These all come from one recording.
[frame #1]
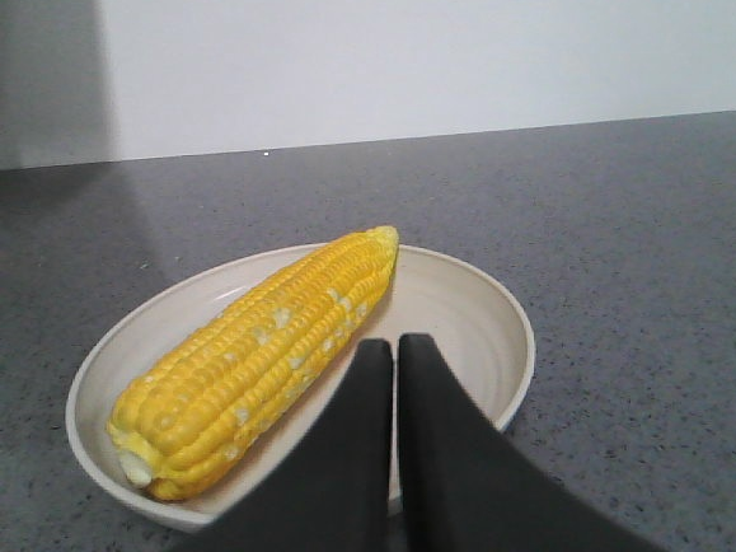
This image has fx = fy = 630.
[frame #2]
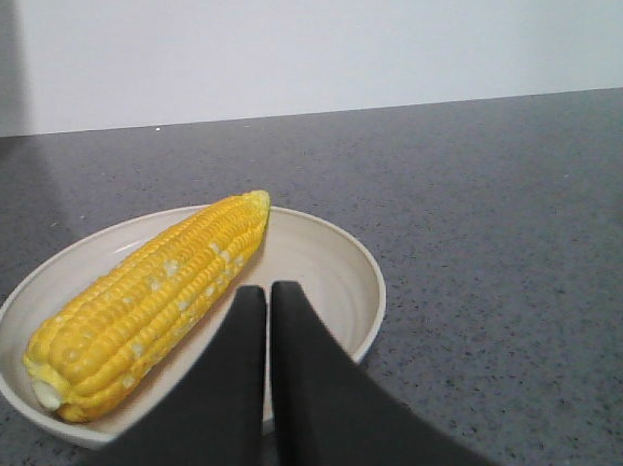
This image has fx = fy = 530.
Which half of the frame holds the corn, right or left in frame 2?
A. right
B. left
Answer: B
